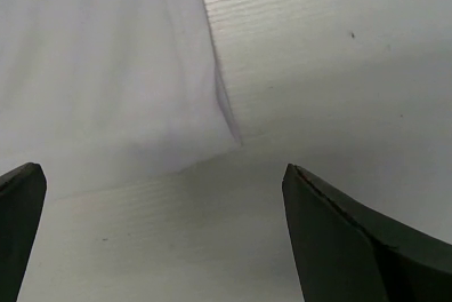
Query: Is the thin white cloth t-shirt near (11,7) to your left, gripper-wise? Yes or no?
Result: yes
Query: Give the depth of the thin white cloth t-shirt near (11,7) relative to the camera. Roughly is fine. Answer in a sentence.
Result: The distance from the camera to the thin white cloth t-shirt near (11,7) comes out to 0.22 m.
